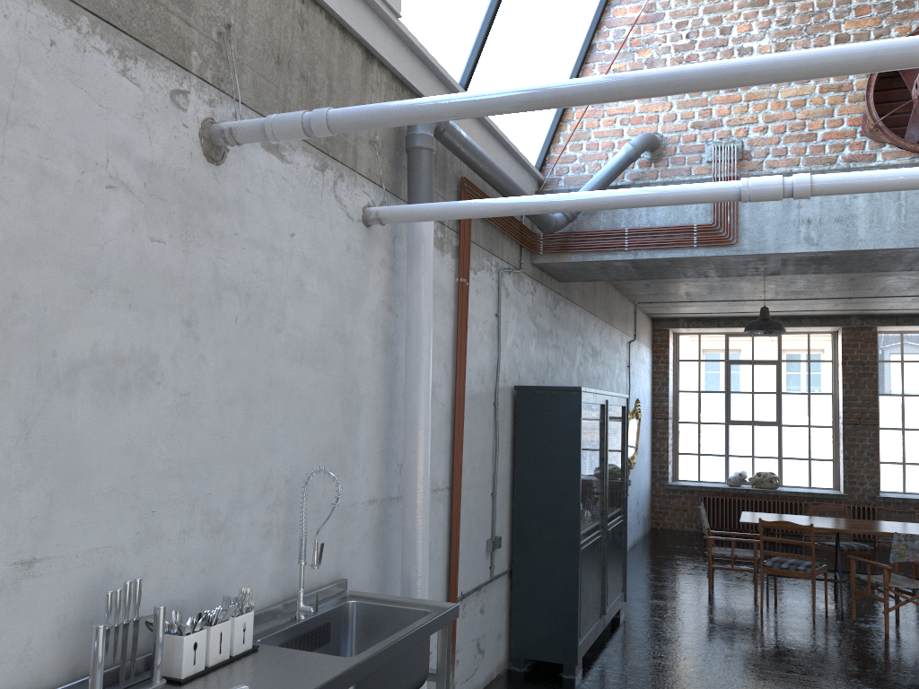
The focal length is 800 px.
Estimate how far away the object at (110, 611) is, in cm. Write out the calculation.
Opposite edges: (110, 590), (109, 628)
Physical size ≈ 11.6 cm
Apparent size = √((110 - 109)² + (628 - 590)²) = 38 px
Distance = focal length × physical size / apparent size = 800 × 11.6 / 38 = 244.2 cm
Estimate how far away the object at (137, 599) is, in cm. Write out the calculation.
Opposite edges: (138, 577), (136, 620)
Physical size ≈ 13.6 cm
Apparent size = √((138 - 136)² + (620 - 577)²) = 43 px
Distance = focal length × physical size / apparent size = 800 × 13.6 / 43 = 253.0 cm
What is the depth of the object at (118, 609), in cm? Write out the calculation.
Opposite edges: (119, 588), (118, 625)
Physical size ≈ 11.4 cm
Apparent size = √((119 - 118)² + (625 - 588)²) = 37 px
Distance = focal length × physical size / apparent size = 800 × 11.4 / 37 = 246.5 cm
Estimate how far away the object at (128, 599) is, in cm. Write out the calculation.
Opposite edges: (128, 580), (128, 622)
Physical size ≈ 13.0 cm
Apparent size = 622 - 580 = 42 px
Distance = focal length × physical size / apparent size = 800 × 13.0 / 42 = 247.6 cm
